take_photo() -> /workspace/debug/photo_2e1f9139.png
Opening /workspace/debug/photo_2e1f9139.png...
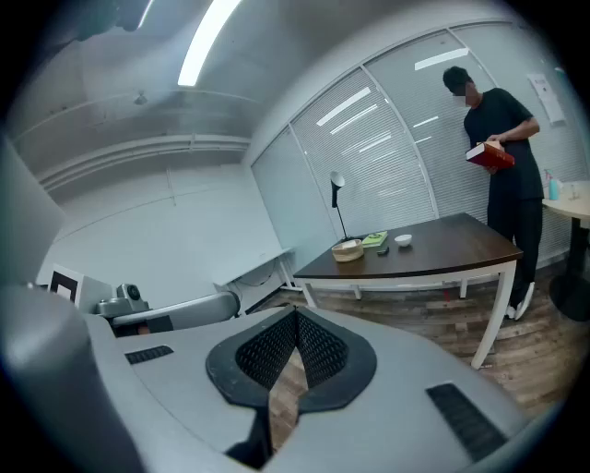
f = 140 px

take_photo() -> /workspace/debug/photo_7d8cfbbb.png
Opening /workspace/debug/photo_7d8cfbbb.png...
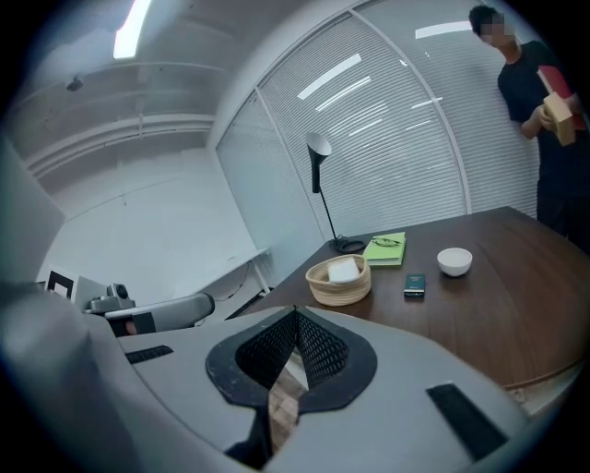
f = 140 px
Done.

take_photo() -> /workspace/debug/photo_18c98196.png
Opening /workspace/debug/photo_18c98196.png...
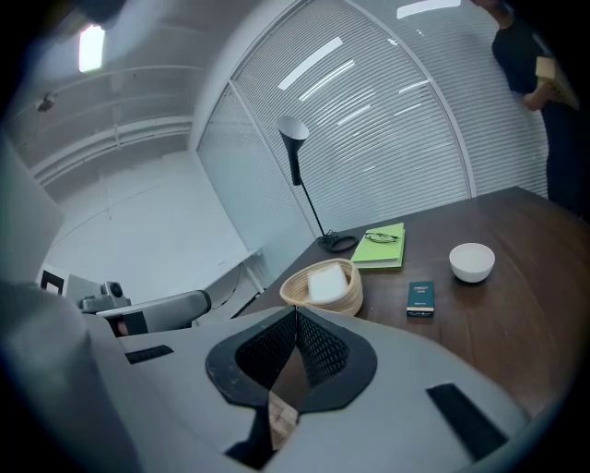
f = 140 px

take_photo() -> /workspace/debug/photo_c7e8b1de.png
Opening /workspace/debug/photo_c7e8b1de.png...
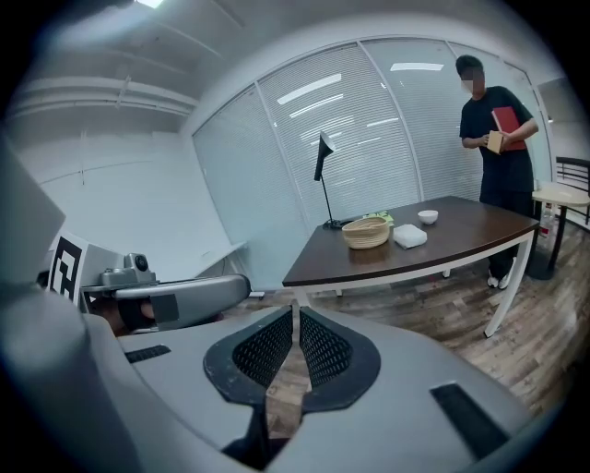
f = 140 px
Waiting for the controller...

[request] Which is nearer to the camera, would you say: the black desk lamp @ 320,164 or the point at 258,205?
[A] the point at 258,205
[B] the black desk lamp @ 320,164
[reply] B
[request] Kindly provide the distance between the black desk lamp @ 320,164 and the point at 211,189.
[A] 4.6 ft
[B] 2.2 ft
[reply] A
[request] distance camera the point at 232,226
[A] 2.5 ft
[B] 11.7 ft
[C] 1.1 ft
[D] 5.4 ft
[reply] D
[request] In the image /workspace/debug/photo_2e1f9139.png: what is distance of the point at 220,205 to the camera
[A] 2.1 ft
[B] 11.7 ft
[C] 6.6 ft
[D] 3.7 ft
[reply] C
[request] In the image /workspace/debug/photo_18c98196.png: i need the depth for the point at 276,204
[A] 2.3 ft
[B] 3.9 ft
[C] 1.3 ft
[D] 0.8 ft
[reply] B
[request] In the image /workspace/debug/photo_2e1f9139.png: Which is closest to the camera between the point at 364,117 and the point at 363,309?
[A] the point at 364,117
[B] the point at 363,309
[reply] A
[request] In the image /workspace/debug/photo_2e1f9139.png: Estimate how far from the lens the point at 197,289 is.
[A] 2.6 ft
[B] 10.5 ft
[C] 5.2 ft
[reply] C
